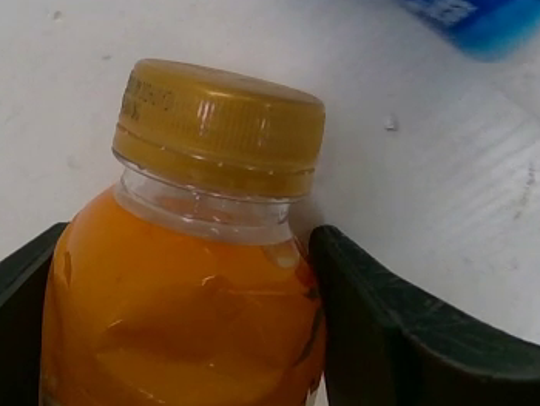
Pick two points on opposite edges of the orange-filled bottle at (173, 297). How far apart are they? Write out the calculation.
Actual size ~ 5.2 cm
Edge pixels: (45, 295), (320, 301)
Size in pixels = sqrt((320 - 45)**2 + (301 - 295)**2) = 275 px
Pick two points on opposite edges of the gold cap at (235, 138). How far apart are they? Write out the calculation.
Actual size ~ 3.9 cm
Edge pixels: (119, 111), (316, 157)
Size in pixels = sqrt((316 - 119)**2 + (157 - 111)**2) = 202 px
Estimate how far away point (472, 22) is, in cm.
8.4
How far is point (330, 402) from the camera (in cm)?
13.6
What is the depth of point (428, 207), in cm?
14.2
